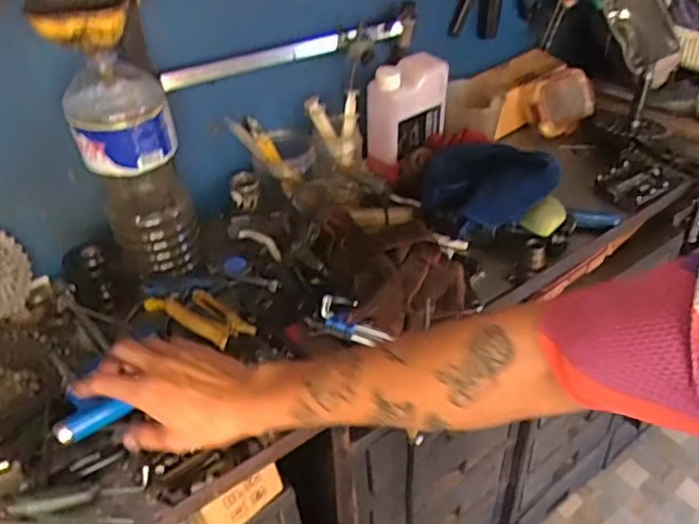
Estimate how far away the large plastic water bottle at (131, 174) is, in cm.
71.3
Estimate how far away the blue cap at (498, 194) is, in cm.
88.9
